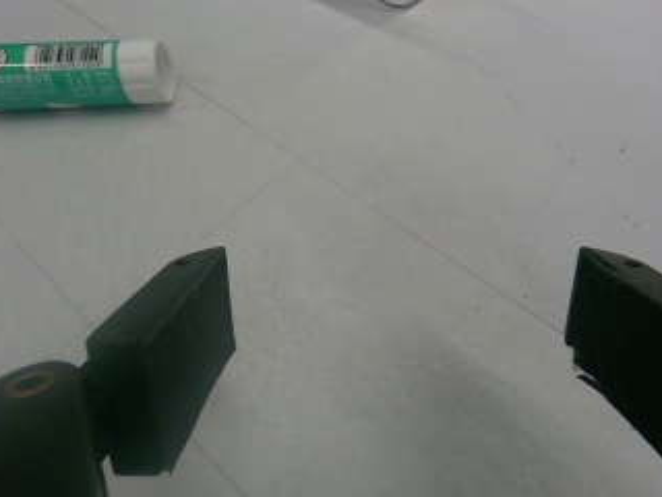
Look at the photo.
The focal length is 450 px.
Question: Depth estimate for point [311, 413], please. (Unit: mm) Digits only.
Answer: 127

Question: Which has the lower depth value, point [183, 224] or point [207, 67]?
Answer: point [183, 224]

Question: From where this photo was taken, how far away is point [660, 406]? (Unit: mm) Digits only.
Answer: 69

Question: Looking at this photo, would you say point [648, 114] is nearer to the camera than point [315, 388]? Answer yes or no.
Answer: No.

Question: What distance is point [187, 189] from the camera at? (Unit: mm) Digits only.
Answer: 172

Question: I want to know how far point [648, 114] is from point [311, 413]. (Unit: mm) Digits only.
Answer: 190

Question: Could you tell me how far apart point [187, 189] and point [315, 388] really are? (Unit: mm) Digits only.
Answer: 90

